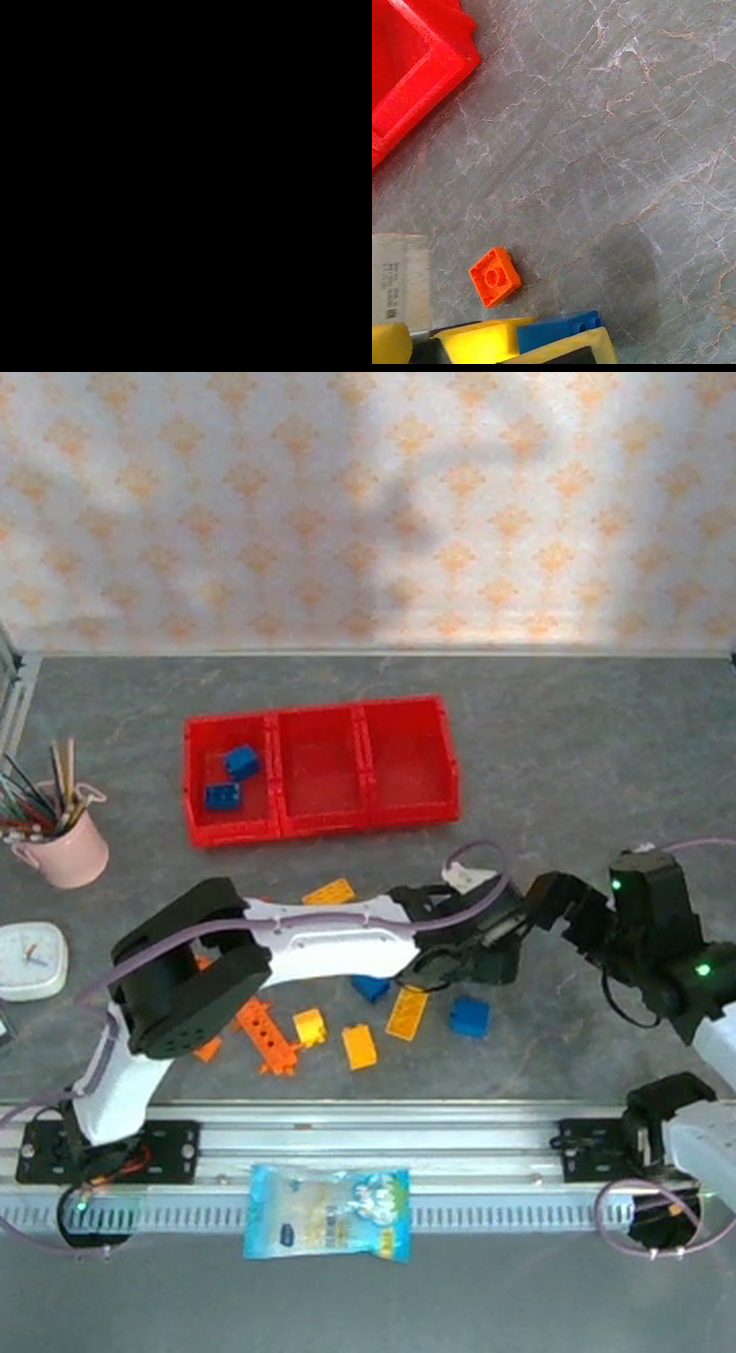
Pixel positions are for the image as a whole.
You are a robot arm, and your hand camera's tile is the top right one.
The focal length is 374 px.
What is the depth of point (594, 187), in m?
0.235
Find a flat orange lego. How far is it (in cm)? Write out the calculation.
Pixel: (496, 276)
Opposite edges: (483, 255), (506, 297)
Size in pixels = √((506 − 483)² + (297 − 255)²) = 48 px
Physical size ≈ 3.4 cm
Depth = focal length × physical size / size in pixels = 374 × 3.4 / 48 = 26.5 cm
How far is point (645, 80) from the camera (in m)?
0.222
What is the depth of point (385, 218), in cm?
35.6
